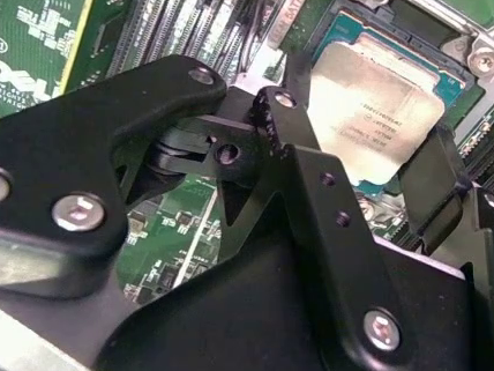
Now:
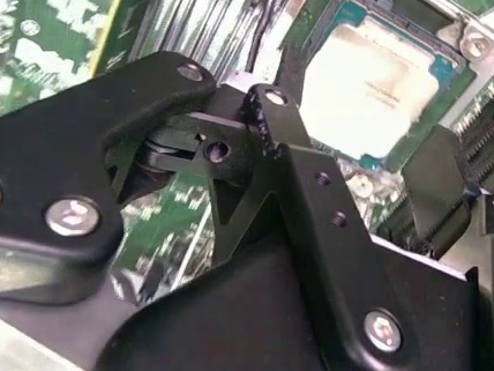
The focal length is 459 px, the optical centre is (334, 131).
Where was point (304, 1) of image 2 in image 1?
[295, 14]
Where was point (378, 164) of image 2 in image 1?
[378, 190]
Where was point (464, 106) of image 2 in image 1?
[472, 126]
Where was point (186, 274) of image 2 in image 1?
hidden
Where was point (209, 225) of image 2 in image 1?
[200, 251]
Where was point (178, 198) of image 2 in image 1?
[165, 222]
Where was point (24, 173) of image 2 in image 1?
on the gripper
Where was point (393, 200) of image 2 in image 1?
[395, 224]
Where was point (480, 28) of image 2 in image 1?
[490, 41]
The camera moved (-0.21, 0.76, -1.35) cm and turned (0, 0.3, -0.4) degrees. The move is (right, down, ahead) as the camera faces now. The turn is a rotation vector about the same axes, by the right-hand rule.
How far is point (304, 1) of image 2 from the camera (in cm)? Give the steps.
Match in image 1: (295, 14)
Lens distortion: small
With the camera's turn undone = (295, 14) rotated by (0, -0.3, 0.4) degrees = (293, 14)
Parallax in y = 14 - 1 = 13 px
Pixels from centre = 14 - 131 = -117 px
Depth = (focal length * move down - pixels from centre * move ahead) / parallax = (459 * 0.76 - (-117) * (-1.35)) / 13 = (348.84 - 157.95) / 13 = 190.89 / 13 = 14.7 cm
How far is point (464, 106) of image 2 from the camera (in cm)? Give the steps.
Match in image 1: (472, 126)
Lens distortion: small
With the camera's turn undone = (472, 126) rotated by (0, -0.3, 0.4) degrees = (469, 127)
Parallax in y = 127 - 106 = 21 px
Pixels from centre = 127 - 131 = -4 px
Depth = (focal length * move down - pixels from centre * move ahead) / parallax = (459 * 0.76 - (-4) * (-1.35)) / 21 = (348.84 - 5.4) / 21 = 343.44 / 21 = 16.4 cm
